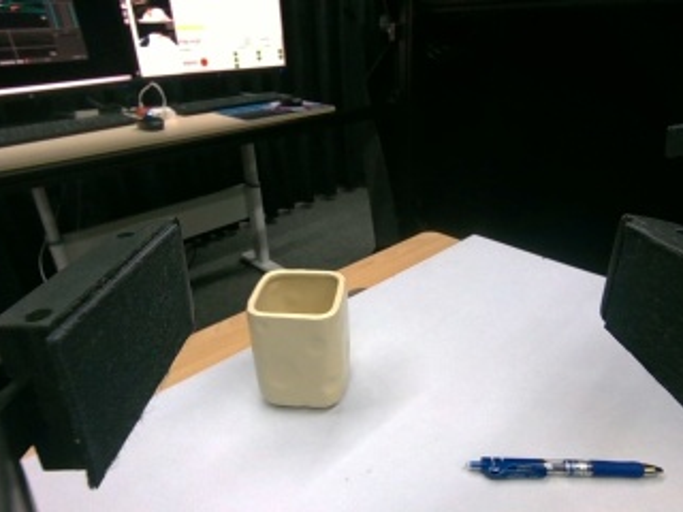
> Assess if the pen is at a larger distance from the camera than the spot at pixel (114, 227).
no
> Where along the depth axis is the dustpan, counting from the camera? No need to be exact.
I can't tell, because I don't see any dustpan.
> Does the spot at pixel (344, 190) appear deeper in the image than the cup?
yes
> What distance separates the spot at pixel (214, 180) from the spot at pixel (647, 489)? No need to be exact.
2.2 m
